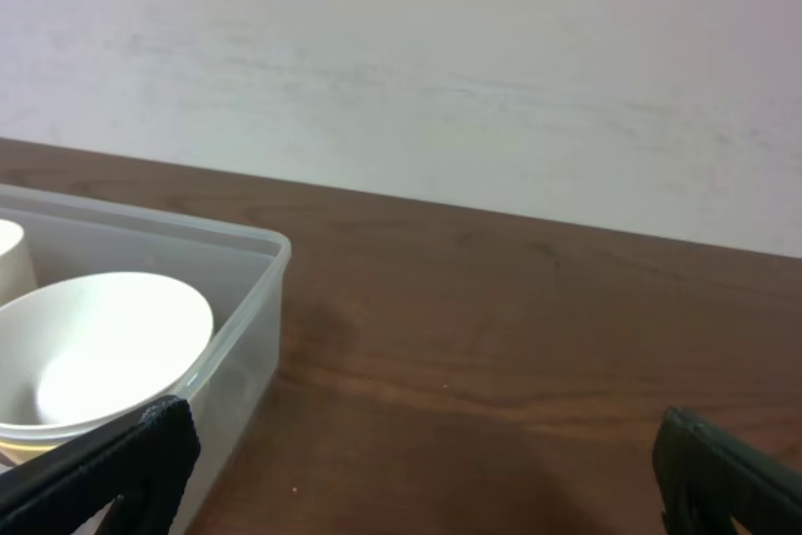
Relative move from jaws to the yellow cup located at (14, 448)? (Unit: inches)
Left by 6.9 inches / down by 3.4 inches / forward by 3.2 inches.
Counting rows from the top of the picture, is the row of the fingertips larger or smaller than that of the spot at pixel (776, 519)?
Smaller.
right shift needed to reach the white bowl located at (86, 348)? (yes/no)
No.
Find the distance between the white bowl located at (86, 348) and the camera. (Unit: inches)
10.8 inches.
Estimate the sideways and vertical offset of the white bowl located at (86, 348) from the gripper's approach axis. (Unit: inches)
Left by 7.5 inches / down by 3.4 inches.
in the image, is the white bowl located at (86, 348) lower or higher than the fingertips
Higher.
